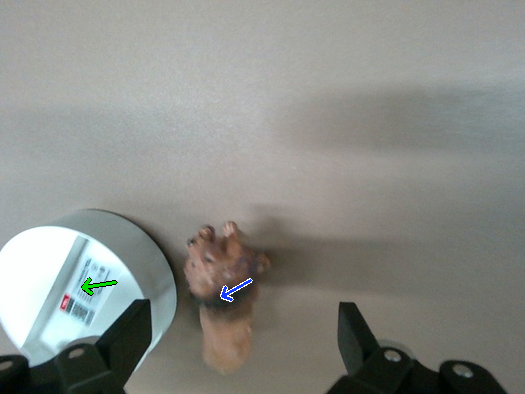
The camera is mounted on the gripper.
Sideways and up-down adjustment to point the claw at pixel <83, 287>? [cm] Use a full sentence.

Getting the TCP in line with pixel <83, 287> takes 10.8cm left and 0.2cm up.

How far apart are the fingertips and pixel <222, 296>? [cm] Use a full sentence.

The straight-line distance between the gripper tips and pixel <222, 296> is 3.0cm.

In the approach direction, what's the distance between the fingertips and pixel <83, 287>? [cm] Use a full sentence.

In the pointing direction, the distance still to close between the jaws and pixel <83, 287> is 4.2cm.

